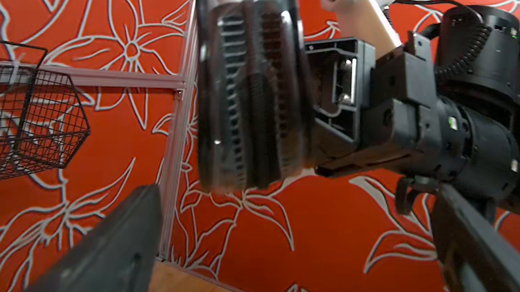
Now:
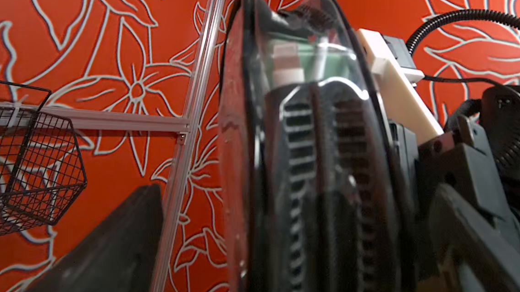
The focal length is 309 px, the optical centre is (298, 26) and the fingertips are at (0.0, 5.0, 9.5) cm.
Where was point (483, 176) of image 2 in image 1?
[418, 76]
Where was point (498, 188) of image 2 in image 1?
[431, 85]
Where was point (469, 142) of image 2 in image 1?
[412, 51]
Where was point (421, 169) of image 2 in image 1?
[374, 75]
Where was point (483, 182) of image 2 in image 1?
[417, 80]
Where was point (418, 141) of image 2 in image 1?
[377, 54]
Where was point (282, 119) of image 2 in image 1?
[220, 27]
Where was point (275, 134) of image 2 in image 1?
[215, 38]
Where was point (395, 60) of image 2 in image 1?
out of view
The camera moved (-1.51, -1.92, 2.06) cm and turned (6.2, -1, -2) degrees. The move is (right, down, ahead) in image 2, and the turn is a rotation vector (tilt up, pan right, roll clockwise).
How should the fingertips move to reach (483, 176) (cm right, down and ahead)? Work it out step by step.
Same point in image 1: (418, 76)
Lens distortion: small, but non-square pixels can throw off triangulation
Estimated depth ≈ 13.2 cm
Right of the camera ≈ 7.9 cm
Down from the camera ≈ 6.0 cm
Offset = (right, down, depth) - fingertips = (7.9, 6.0, 13.2) - (0.0, 5.0, 9.5) = (7.9, 1.0, 3.7) cm
Between the fingers? no
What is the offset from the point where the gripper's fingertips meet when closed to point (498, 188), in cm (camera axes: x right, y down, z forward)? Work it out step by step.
Same point in image 1: (431, 85)
Lens distortion: small, but non-square pixels can throw off triangulation
Estimated depth ≈ 13.1 cm
Right of the camera ≈ 8.5 cm
Down from the camera ≈ 6.5 cm
Offset = (right, down, depth) - fingertips = (8.5, 6.5, 13.1) - (0.0, 5.0, 9.5) = (8.5, 1.5, 3.6) cm
Between the fingers? no
